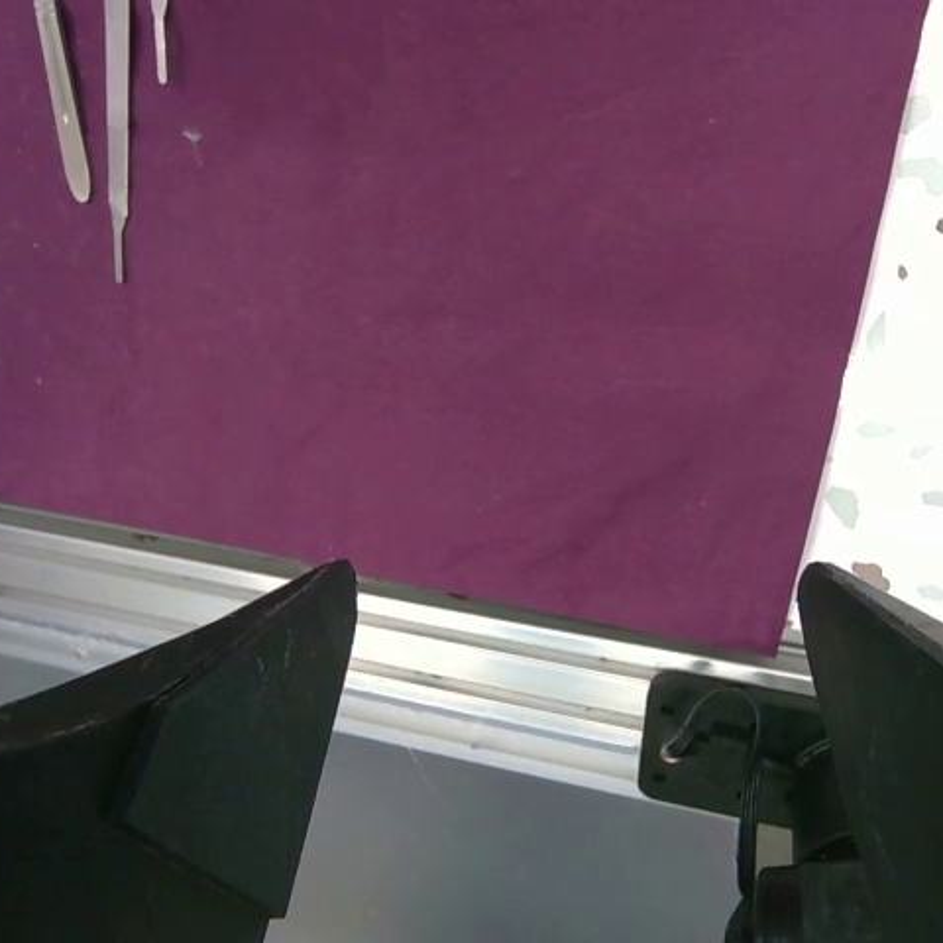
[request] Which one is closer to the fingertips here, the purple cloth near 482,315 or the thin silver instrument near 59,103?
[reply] the purple cloth
